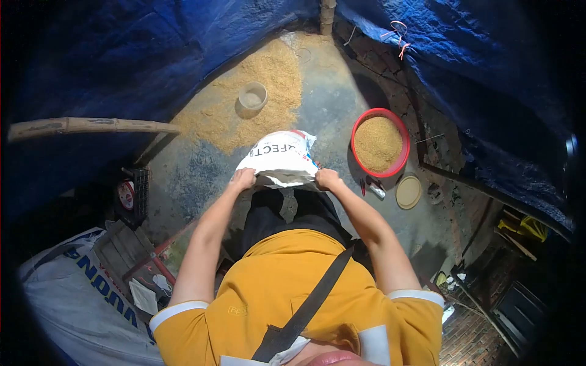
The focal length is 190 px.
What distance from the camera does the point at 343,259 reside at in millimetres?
295

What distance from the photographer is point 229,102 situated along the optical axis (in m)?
1.15

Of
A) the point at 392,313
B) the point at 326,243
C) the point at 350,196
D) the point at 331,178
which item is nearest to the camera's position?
the point at 392,313

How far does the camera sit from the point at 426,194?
131.8 centimetres

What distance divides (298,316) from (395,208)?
1.43 m

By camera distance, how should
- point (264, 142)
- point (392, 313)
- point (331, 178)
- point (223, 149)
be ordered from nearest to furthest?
1. point (392, 313)
2. point (331, 178)
3. point (264, 142)
4. point (223, 149)

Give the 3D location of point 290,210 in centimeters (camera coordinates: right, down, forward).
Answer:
(-0.4, 19.6, 128.1)

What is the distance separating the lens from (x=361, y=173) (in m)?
1.26

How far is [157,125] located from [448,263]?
2983 millimetres

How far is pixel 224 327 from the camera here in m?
0.16

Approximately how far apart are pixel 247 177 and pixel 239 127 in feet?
2.44

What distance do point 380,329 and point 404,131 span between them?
1301mm

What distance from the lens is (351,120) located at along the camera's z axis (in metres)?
1.19

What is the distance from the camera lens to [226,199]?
1.503 ft

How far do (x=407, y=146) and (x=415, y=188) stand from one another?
0.41 metres

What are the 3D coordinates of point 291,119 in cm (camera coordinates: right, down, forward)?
(-0.1, -41.0, 118.7)

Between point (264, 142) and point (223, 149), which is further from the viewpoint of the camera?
point (223, 149)

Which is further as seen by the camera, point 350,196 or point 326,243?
point 350,196

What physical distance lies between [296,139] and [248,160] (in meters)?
0.31

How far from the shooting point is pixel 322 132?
121.6 centimetres

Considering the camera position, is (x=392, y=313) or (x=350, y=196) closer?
(x=392, y=313)

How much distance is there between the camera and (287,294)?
0.21 meters

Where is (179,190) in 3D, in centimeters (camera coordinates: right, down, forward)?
(-86.4, 6.3, 126.3)
